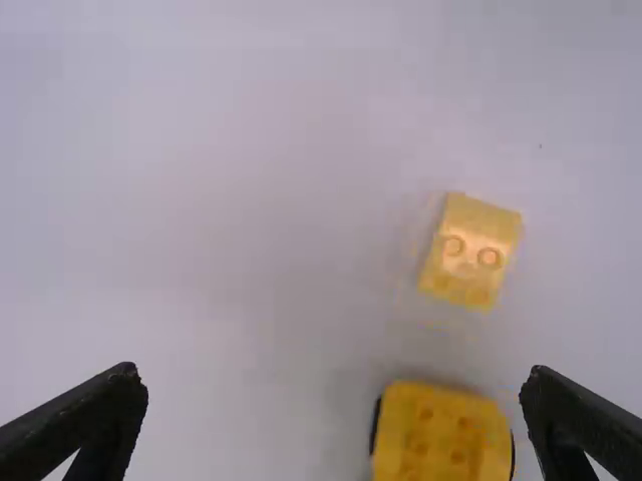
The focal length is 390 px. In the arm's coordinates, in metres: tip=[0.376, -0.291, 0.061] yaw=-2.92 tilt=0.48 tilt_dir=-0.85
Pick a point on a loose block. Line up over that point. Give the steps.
Loose block: at (471, 252)
Spot straight below the gripper: (378, 312)
Error right in the picture ≈ 0.039 m
Error up in the picture ≈ 0.029 m
Picture right, in the arm's axes = (cos(yaw), sin(yaw)) = (cos(-2.92), sin(-2.92)) = (-0.976, -0.220)
Picture up, in the arm's axes = (-sin(yaw), cos(yaw)) = (0.220, -0.976)
Move = error right × picture right + error up × picture up = 0.039 × (-0.976, -0.220) + 0.029 × (0.220, -0.976) = (-0.032, -0.037) m
New position = tip + move = (0.376, -0.291) + (-0.032, -0.037) = (0.344, -0.328) m
Length of the move = √((-0.032)² + (-0.037)²) = 0.049 m
Lined up to begin with (within 0.02 m)? 0.049 ≥ 0.02, so no
